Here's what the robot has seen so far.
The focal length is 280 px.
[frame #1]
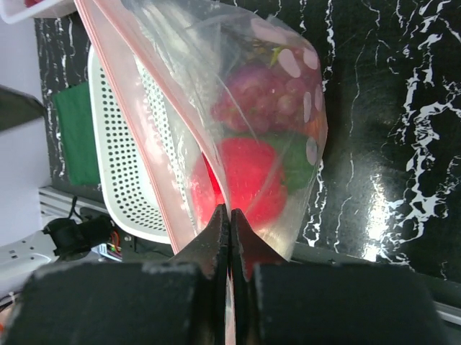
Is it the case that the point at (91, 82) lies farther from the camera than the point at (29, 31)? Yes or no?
no
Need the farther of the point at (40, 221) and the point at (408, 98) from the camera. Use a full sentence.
Of the point at (40, 221) and the point at (408, 98), the camera is farther from the point at (40, 221).
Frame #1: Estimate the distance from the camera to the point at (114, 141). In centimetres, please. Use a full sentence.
Measured from the camera, the point at (114, 141) is 52.8 cm away.
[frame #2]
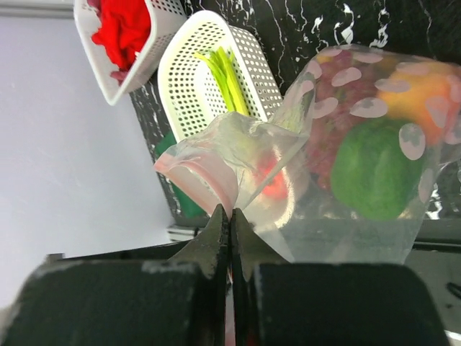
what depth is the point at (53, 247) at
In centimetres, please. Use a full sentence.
From the look of it, the point at (53, 247) is 76.1 cm from the camera.
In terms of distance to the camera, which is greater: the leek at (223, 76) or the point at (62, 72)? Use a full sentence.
In terms of distance to the camera, between the leek at (223, 76) and the point at (62, 72) the larger belongs to the point at (62, 72).
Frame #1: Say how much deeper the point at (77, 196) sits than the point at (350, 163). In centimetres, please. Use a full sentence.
The distance from the camera to the point at (77, 196) minus the distance to the point at (350, 163) comes out to 35.0 cm.
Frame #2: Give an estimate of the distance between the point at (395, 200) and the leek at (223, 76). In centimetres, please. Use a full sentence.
The leek at (223, 76) lies at a distance from the point at (395, 200) of about 37.7 cm.
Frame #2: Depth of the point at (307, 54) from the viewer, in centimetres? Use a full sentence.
From the lens, the point at (307, 54) is about 40.5 cm away.
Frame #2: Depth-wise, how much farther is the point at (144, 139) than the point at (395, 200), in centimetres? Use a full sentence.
Behind the point at (395, 200), at a greater camera distance, sits the point at (144, 139), by 67.8 cm.
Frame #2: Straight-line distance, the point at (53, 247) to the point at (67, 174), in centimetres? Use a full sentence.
The estimated distance from the point at (67, 174) to the point at (53, 247) is 20.3 cm.
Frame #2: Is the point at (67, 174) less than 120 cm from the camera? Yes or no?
yes
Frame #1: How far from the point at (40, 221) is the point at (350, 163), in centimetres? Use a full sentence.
As the crow flies, the point at (350, 163) to the point at (40, 221) is 89.5 cm.
